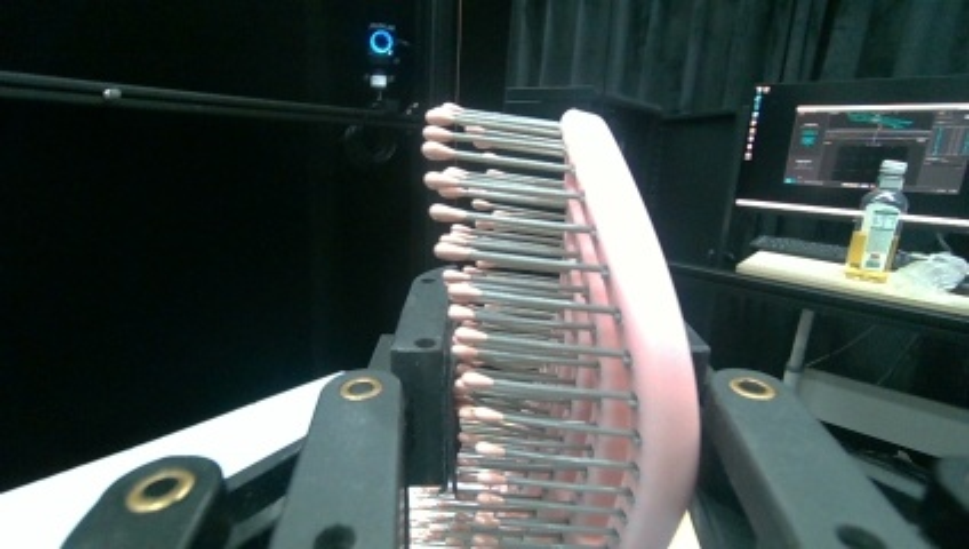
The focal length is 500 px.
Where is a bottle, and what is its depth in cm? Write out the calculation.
Position in the image: (876, 234)
Edges: (864, 279), (895, 161)
Apparent span = sqrt((895 - 864)^2 + (279 - 161)^2) = 122 px
True span ≈ 24.2 cm
Depth = focal length * true span / apparent span = 500 * 24.2 / 122 = 99.2 cm
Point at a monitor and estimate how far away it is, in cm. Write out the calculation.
Position in the image: (826, 126)
Edges: (852, 81), (852, 218)
Apparent span = 218 - 81 = 137 px
True span ≈ 34.3 cm
Depth = focal length * true span / apparent span = 500 * 34.3 / 137 = 125.2 cm
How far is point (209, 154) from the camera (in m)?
1.09
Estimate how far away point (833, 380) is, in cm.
142.1
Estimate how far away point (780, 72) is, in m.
1.69
